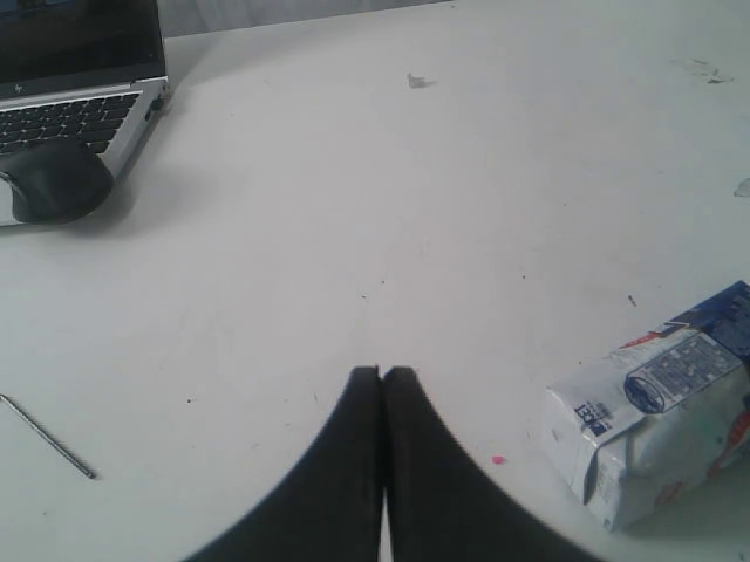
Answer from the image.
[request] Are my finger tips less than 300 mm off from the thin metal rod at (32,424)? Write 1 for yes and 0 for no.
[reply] 1
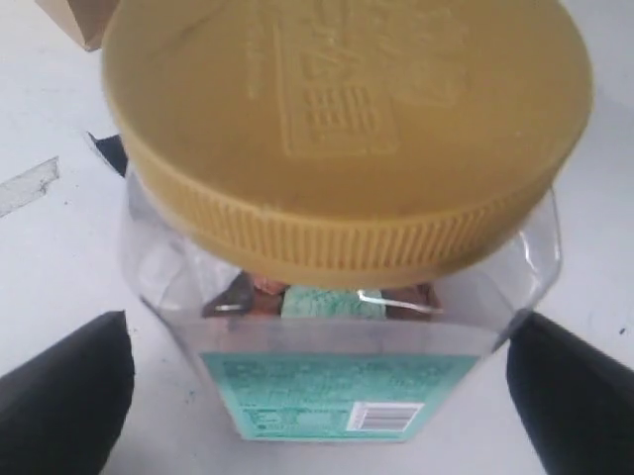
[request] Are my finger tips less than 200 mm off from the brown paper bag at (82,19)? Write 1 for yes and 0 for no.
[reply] 0
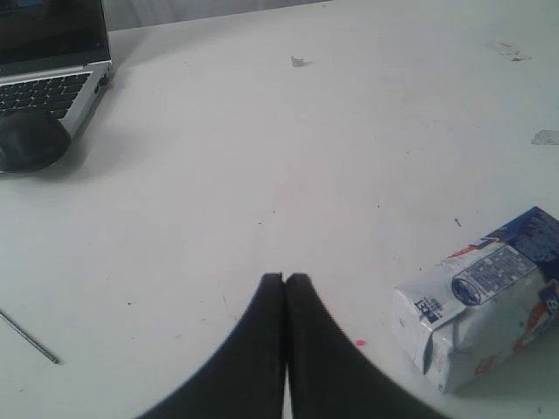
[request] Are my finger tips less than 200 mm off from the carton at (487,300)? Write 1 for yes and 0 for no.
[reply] 1
